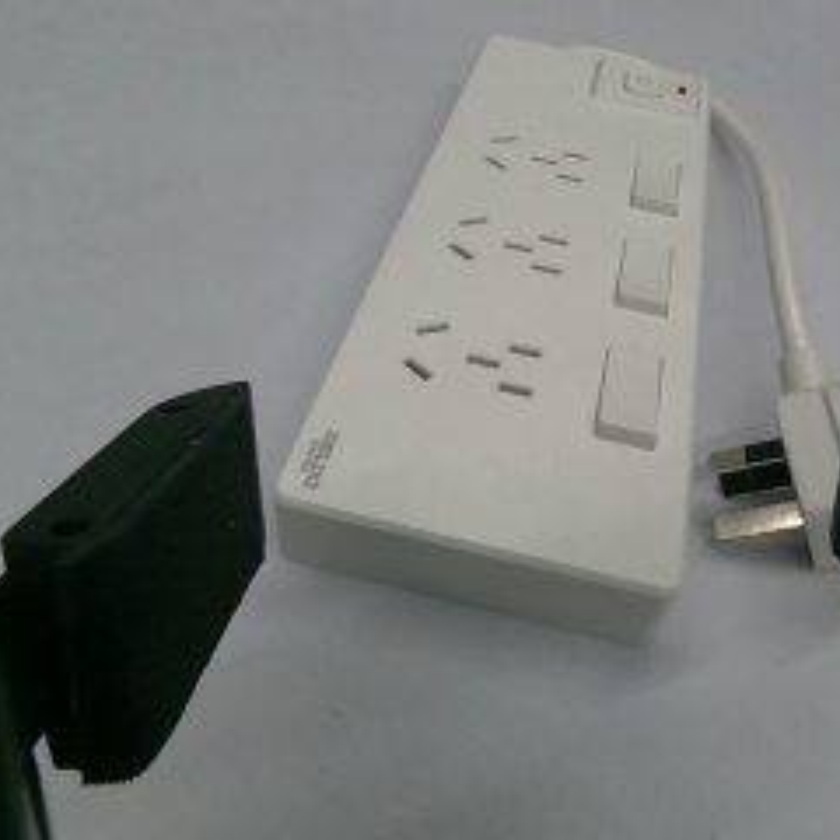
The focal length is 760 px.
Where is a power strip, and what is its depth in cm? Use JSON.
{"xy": [488, 477], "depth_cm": 16.2}
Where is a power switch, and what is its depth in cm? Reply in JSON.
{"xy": [628, 425], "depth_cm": 17.1}
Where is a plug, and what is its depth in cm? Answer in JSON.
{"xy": [803, 488], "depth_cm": 16.2}
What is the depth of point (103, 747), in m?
0.071
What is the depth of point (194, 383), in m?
0.201
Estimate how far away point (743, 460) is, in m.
0.182
